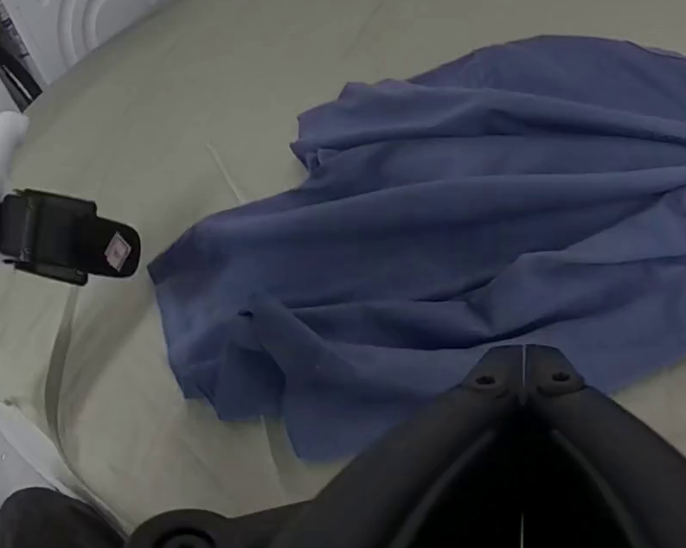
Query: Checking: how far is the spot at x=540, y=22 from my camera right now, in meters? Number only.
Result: 0.445
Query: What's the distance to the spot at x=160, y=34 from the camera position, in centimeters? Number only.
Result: 92.2
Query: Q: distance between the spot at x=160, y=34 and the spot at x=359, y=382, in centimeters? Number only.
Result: 93.6
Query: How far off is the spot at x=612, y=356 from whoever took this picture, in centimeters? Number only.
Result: 22.4
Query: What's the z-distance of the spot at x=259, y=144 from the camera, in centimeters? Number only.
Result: 48.9
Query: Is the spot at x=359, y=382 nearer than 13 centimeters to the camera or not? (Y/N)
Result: N
